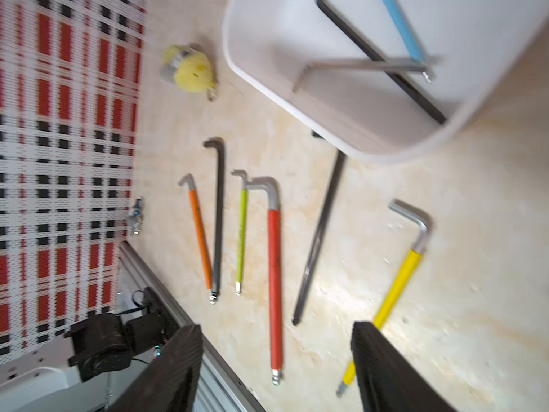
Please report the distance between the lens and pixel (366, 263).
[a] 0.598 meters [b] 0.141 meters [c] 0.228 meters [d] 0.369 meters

[c]

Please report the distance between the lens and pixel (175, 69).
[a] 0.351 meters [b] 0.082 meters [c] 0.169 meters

[a]

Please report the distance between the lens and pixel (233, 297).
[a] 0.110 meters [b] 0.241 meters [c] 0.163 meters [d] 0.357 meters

[d]

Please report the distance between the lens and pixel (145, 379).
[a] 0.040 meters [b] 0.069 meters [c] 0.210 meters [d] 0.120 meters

[b]

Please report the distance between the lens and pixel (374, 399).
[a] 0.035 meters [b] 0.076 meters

[b]

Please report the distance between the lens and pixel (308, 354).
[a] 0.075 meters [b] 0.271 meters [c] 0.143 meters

[b]

